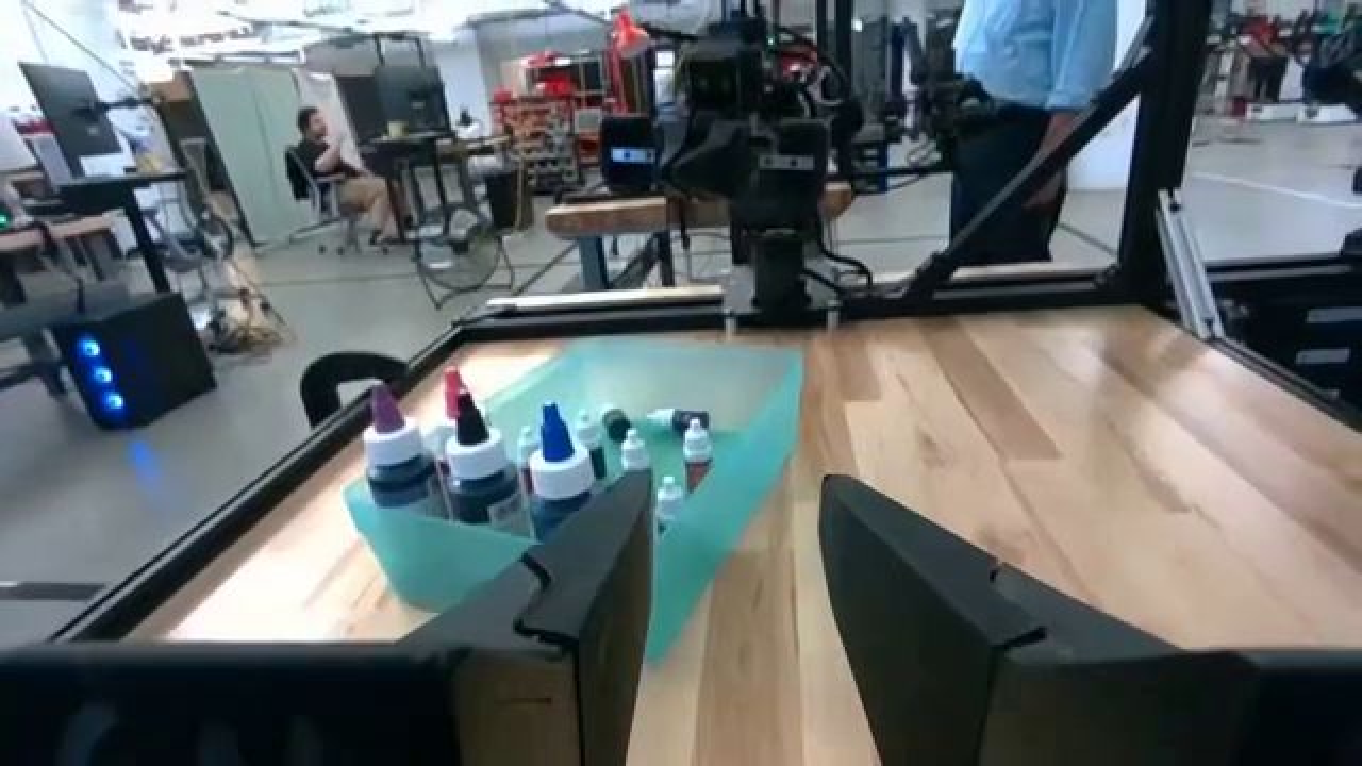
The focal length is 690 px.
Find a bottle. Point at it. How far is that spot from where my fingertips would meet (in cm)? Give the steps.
Where the fingertips would meet: pixel (749, 510), depth ≈ 11.0 cm
Bottle: pixel (484, 477), depth ≈ 33.2 cm
Forward = object depth - fingertip depth = 33.2 - 11.0 = 22.2 cm
Right of the fingertips ≈ -10.7 cm
Down from the fingertips ≈ 2.3 cm
Straight-line distance = sqrt(forward^2 + right^2 + down^2) = sqrt(22.2^2 + (-10.7)^2 + 2.3^2) = 24.8 cm
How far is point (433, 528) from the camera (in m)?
0.334
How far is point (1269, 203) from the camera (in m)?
3.413
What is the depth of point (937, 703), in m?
0.071
